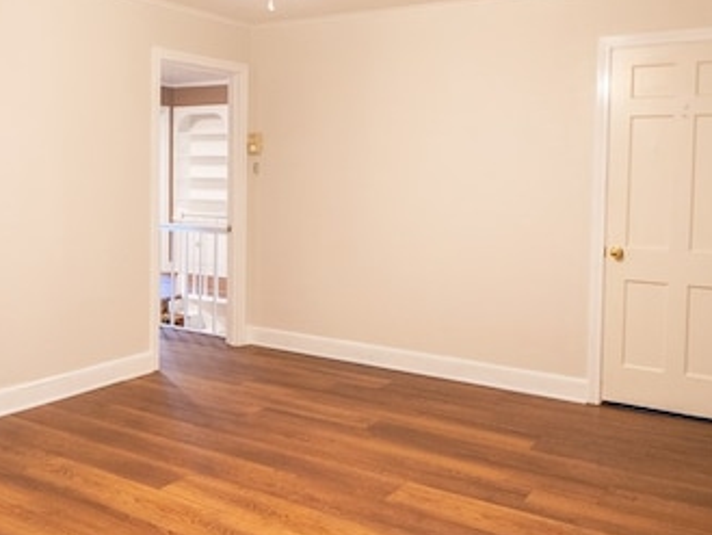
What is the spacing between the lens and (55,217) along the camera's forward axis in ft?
13.9

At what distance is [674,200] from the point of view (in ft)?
13.9

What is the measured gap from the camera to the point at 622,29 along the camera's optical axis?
13.9 feet

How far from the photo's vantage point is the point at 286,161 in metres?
5.57

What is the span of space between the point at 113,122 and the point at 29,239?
95 centimetres

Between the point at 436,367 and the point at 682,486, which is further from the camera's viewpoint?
the point at 436,367

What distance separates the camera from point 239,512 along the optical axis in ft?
9.88

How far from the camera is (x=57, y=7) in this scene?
13.3 feet

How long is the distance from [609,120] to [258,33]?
9.28 ft

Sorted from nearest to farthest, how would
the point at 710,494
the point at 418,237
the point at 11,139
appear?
the point at 710,494
the point at 11,139
the point at 418,237

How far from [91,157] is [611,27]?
3357 mm

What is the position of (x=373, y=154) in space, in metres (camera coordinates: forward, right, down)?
(5.18, 0.12, -0.85)

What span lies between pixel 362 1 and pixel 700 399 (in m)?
3.28

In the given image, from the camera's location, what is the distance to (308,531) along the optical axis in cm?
287

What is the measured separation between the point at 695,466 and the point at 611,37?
2.46 m

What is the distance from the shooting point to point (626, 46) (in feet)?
13.9

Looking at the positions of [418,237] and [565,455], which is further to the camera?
[418,237]

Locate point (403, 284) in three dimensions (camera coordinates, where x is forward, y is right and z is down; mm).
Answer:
(5168, 341, 114)

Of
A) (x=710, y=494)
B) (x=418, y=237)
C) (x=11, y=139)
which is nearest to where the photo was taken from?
(x=710, y=494)

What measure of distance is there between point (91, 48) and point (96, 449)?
8.02ft

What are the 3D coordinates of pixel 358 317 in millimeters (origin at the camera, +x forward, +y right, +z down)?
(5404, 9, 367)

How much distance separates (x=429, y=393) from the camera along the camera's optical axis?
473 centimetres

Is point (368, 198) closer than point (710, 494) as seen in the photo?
No
